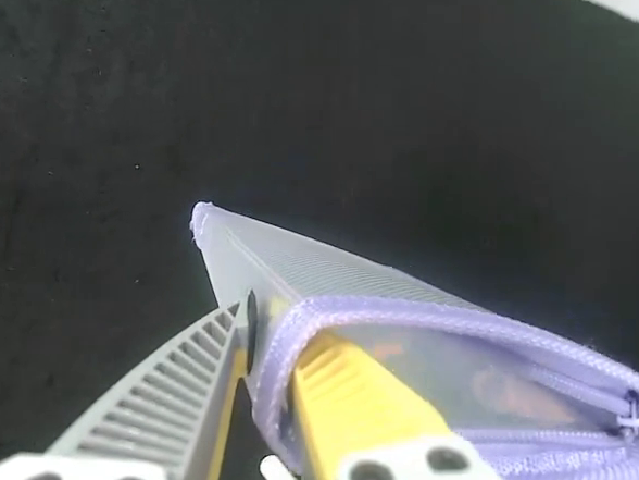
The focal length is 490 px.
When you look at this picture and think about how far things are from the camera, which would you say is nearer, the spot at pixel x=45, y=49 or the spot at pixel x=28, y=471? the spot at pixel x=28, y=471
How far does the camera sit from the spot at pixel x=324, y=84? 0.31 m
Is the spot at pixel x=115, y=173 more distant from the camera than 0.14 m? yep
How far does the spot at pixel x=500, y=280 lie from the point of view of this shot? 0.33 m
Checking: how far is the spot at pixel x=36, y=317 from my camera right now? 0.27 m
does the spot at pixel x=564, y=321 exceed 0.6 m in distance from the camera nope
